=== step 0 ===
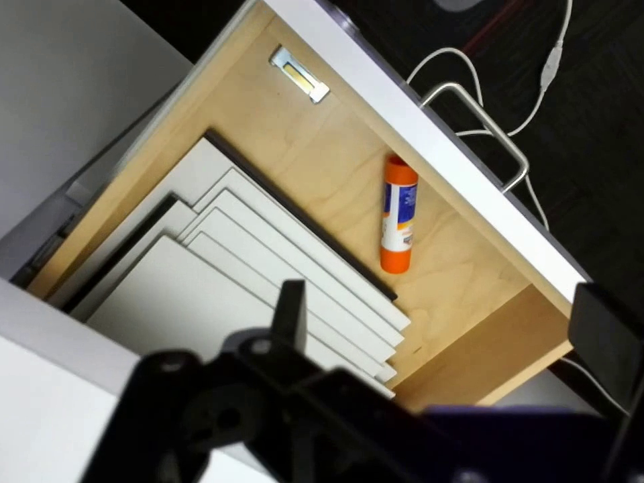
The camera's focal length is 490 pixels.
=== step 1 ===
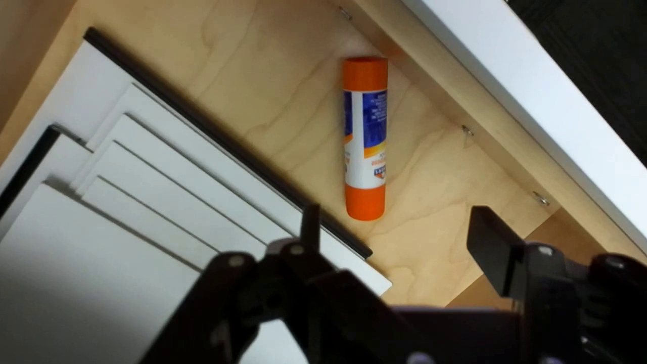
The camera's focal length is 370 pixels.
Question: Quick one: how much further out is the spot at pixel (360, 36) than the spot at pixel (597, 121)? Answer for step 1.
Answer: 3.0 inches

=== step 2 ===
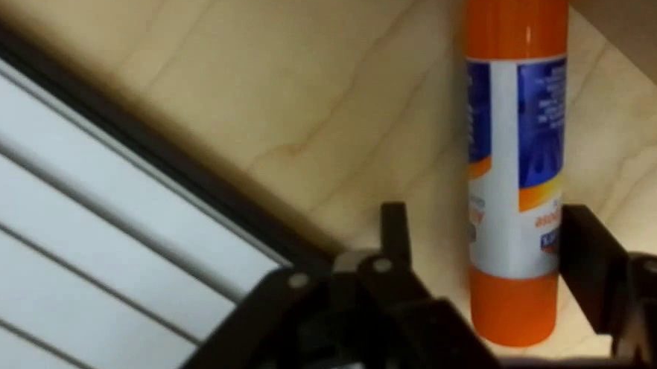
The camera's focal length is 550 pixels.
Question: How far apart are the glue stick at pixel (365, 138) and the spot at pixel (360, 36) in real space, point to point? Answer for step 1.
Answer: 2.4 inches

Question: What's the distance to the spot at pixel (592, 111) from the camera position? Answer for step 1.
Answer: 5.8 inches

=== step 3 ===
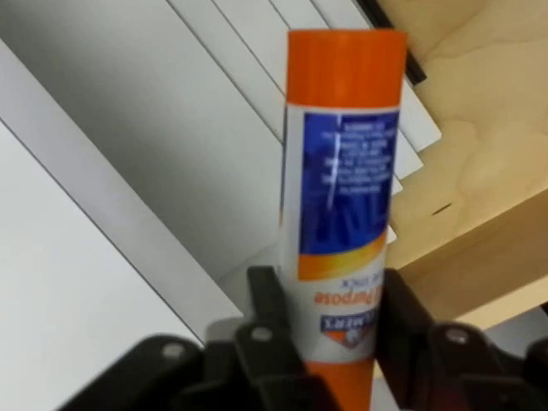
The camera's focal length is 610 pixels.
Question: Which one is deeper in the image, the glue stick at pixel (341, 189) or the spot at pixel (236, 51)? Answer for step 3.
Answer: the spot at pixel (236, 51)

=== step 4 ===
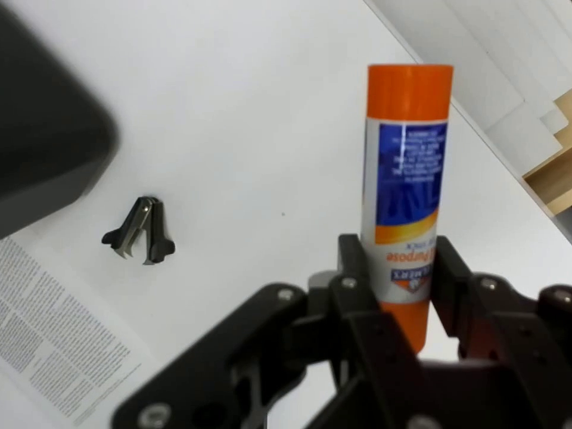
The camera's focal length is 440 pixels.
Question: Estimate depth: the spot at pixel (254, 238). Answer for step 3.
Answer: 14.8 inches

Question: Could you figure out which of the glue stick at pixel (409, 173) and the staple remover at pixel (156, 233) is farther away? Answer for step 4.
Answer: the staple remover

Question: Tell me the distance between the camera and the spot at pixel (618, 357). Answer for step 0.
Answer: 5.0 inches

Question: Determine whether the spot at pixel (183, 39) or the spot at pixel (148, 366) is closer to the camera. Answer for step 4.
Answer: the spot at pixel (183, 39)

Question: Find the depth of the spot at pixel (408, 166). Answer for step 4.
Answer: 5.3 inches

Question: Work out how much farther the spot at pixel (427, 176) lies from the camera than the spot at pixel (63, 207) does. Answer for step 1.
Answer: 1.8 inches

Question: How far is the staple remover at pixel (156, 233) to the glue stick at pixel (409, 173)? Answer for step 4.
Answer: 11.2 inches

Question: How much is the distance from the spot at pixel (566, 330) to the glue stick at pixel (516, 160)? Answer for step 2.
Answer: 3.3 inches

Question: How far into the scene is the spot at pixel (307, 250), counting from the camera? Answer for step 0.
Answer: 17.1 inches

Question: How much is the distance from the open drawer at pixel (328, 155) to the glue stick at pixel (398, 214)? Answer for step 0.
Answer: 3.0 inches

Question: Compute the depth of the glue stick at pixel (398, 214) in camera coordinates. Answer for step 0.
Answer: 16.0 inches

